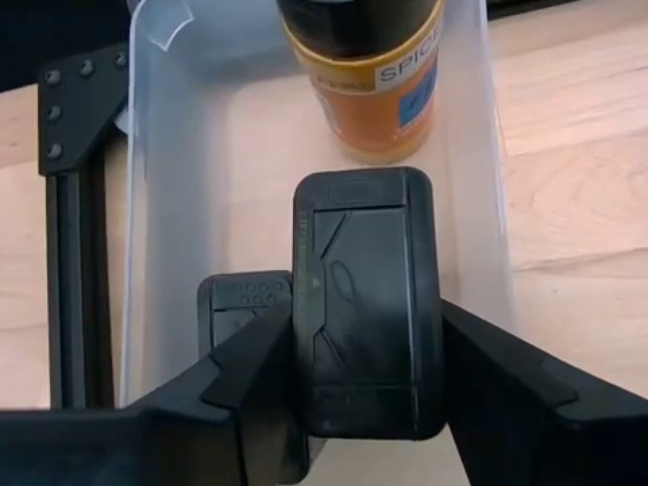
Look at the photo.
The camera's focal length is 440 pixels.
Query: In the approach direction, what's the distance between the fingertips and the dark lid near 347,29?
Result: 0.023 meters
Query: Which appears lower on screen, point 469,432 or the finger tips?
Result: point 469,432
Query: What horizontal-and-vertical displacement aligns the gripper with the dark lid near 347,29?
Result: 0.002 meters left; 0.069 meters up
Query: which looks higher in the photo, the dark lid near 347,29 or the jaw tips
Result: the dark lid near 347,29
